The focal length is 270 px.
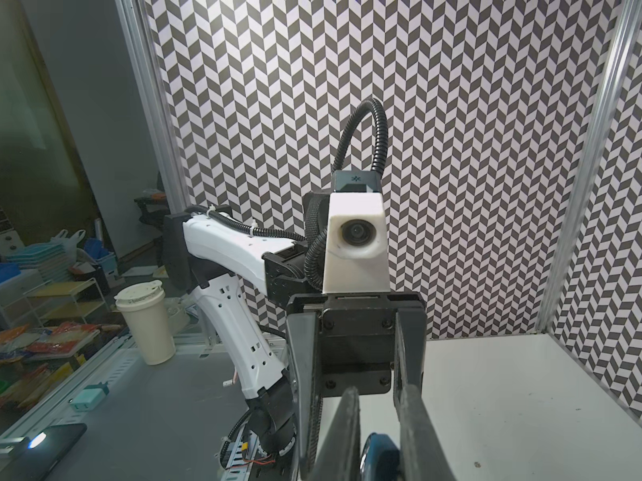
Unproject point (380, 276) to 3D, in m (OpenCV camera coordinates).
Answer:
(0.041, 0.023, 0.176)

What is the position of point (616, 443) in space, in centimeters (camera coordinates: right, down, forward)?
(57.2, 37.4, 39.4)

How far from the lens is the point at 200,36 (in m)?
0.627

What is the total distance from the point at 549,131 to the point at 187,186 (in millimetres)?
898

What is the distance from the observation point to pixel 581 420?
17.57 inches

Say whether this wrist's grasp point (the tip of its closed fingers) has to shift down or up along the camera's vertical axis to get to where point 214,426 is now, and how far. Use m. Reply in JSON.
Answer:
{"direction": "down", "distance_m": 0.305}

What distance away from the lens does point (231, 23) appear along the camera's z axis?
0.612m

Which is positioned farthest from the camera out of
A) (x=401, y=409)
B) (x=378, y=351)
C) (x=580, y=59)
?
(x=580, y=59)

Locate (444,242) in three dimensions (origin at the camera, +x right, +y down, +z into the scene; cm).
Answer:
(35.0, 0.6, 70.3)

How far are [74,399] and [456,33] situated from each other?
113.5 cm

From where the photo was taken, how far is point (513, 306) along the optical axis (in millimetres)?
740

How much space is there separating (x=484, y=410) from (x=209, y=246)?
613 millimetres

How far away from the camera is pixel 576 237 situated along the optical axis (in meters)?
0.628

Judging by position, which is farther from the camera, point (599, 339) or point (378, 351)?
point (599, 339)

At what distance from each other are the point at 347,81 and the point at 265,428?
67.1 centimetres

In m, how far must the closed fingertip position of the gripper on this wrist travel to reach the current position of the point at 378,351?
0.100

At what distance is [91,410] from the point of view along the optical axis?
668mm

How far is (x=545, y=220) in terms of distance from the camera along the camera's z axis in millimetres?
650

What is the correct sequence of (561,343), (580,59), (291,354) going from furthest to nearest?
(561,343), (580,59), (291,354)

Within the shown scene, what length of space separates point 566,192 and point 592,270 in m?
0.209

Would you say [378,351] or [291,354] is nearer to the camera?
[291,354]

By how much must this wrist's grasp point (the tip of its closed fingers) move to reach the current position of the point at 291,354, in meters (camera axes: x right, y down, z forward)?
(-0.033, 0.004, 0.061)

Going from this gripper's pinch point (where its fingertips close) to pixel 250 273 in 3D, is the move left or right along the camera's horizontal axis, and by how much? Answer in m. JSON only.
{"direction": "left", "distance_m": 0.100}

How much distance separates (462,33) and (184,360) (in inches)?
39.32

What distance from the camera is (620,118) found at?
510 mm

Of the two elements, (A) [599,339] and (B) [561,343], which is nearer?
(A) [599,339]

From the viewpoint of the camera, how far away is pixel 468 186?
0.649m
